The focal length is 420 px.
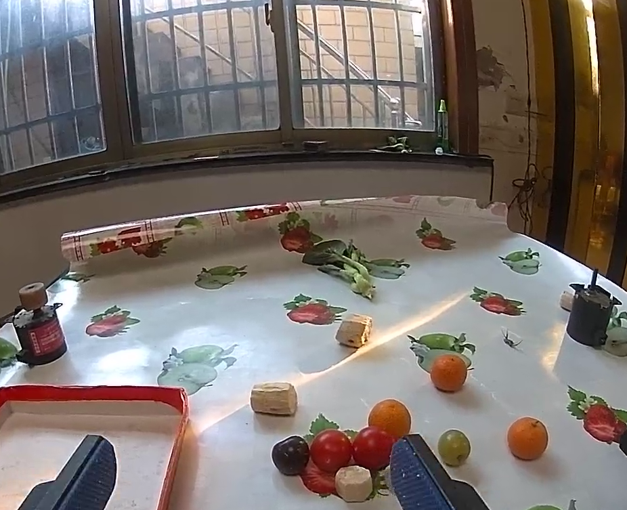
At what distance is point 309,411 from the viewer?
0.347 meters

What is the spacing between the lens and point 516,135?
1.501 metres

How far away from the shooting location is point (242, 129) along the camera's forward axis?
63.51 inches

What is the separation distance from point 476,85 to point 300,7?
732 mm

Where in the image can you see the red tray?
[175, 433]

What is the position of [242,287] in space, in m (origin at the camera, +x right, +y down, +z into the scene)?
(-0.105, 0.047, 0.609)

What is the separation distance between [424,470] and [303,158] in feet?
4.657

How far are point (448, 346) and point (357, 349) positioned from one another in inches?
4.19

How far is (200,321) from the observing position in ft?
1.665

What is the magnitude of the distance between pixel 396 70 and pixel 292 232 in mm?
1209

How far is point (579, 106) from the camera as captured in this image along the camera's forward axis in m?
1.253

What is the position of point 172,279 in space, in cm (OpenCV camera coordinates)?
(-22.6, 3.6, 64.6)

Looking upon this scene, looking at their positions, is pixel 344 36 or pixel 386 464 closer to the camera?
pixel 386 464

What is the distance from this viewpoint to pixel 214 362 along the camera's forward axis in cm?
42.0

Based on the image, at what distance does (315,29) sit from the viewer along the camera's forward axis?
1521mm

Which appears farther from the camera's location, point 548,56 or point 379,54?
point 379,54

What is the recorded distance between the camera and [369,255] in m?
0.735

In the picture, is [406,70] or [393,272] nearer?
[393,272]
